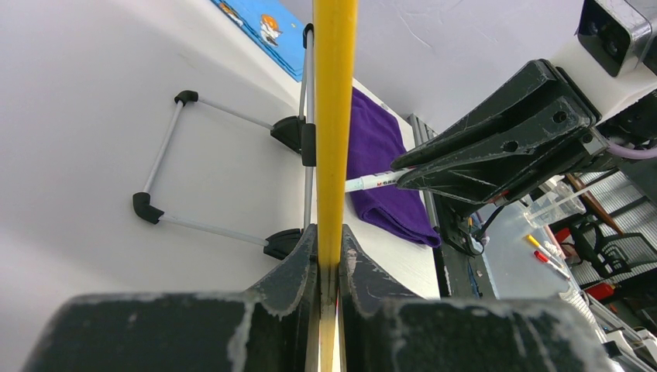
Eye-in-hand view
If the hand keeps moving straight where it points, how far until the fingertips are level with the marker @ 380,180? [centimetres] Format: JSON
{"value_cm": 7.9}
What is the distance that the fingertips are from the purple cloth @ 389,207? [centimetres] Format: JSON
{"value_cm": 28.5}
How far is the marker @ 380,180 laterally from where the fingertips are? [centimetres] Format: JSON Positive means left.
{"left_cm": -3.6}
